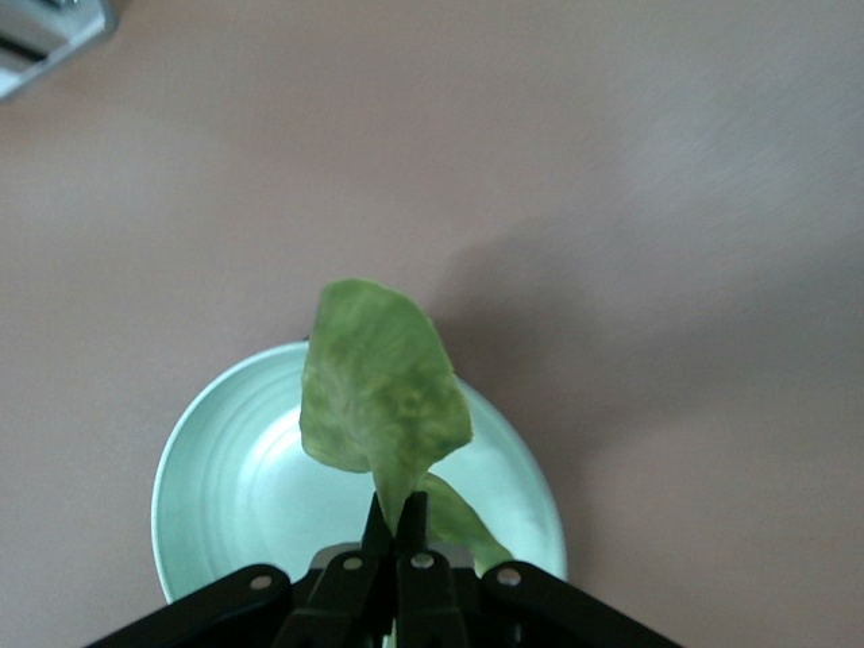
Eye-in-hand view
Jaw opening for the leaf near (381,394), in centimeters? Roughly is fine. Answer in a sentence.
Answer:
The estimated width of the leaf near (381,394) is 6 cm.
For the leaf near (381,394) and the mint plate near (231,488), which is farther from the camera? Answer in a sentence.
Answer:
Measured from the camera, the farther of the leaf near (381,394) and the mint plate near (231,488) is the mint plate.
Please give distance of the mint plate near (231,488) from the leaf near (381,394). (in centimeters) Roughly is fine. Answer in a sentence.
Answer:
As the crow flies, the mint plate near (231,488) to the leaf near (381,394) is 16 cm.
